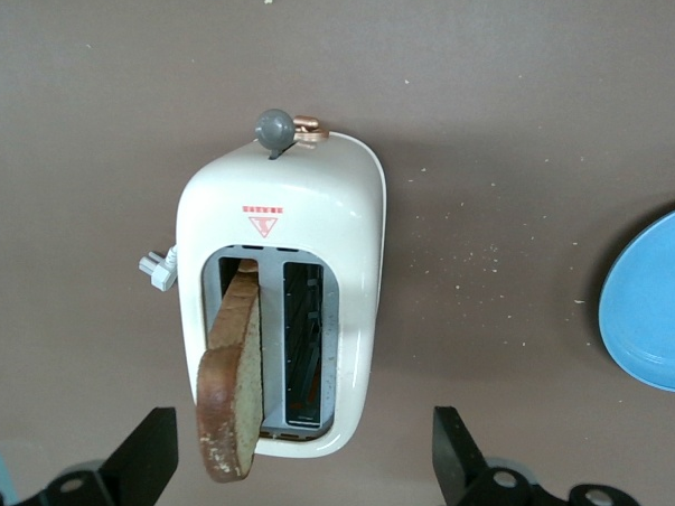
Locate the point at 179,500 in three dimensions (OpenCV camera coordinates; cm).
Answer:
(-21.7, 34.1, 58.9)

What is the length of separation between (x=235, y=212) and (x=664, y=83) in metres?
0.35

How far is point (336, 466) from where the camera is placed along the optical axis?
1.752 feet

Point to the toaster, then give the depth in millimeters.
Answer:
[353,247], 256 millimeters

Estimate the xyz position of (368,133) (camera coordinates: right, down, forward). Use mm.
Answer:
(28, -106, 387)

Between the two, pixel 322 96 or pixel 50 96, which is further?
pixel 50 96

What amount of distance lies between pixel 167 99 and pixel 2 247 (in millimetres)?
265

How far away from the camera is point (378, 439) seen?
511 mm

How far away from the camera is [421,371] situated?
0.47 metres

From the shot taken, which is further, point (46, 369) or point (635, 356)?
point (46, 369)

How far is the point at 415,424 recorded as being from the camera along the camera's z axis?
0.50m

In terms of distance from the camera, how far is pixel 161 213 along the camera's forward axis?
43.6 centimetres

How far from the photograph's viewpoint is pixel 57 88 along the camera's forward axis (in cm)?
40.3

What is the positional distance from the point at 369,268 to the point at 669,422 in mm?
420

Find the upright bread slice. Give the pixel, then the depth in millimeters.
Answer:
(232, 393), 221 millimeters

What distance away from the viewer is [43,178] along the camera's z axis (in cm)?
43.7

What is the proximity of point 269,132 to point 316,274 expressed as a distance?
10.0 centimetres

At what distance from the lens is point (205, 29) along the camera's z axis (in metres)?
0.37

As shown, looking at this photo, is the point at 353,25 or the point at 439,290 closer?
the point at 353,25
